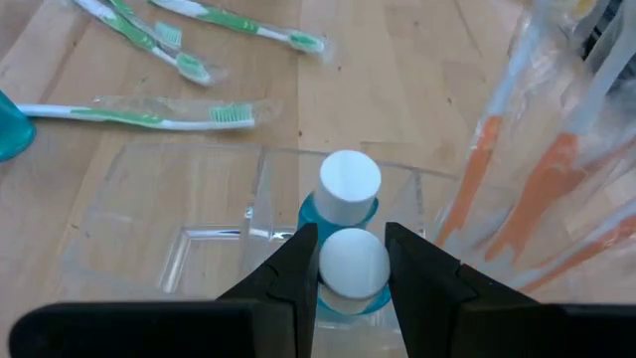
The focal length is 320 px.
Question: Which one is deeper in the image, pixel 131,134 or the small blue bottle at 349,268?
Answer: Of the small blue bottle at 349,268 and pixel 131,134, the one with the larger depth is pixel 131,134.

Question: Which one is deeper in the image, pixel 522,192 or pixel 142,304?
Answer: Of pixel 142,304 and pixel 522,192, the one with the larger depth is pixel 522,192.

Question: Which one is deeper in the image, pixel 447,300 or pixel 386,254?
Answer: Of pixel 386,254 and pixel 447,300, the one with the larger depth is pixel 386,254.

Question: Which one is deeper in the image, pixel 618,269 or pixel 301,335?
Answer: Of pixel 301,335 and pixel 618,269, the one with the larger depth is pixel 618,269.

